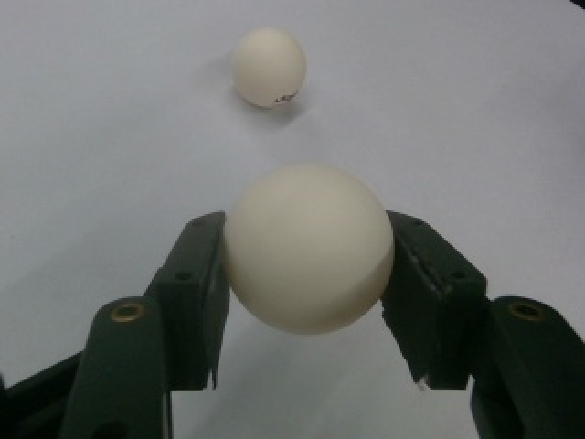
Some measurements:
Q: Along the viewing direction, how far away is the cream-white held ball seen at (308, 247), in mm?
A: About 67mm from the camera.
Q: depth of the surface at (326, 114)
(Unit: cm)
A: 23.5cm, roughly.
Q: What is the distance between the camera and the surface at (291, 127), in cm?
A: 22.3cm, roughly.
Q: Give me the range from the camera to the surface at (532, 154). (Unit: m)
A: Depth: 0.266m.
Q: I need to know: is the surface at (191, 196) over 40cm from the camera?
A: no
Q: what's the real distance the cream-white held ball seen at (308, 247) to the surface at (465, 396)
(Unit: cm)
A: About 14.4cm apart.
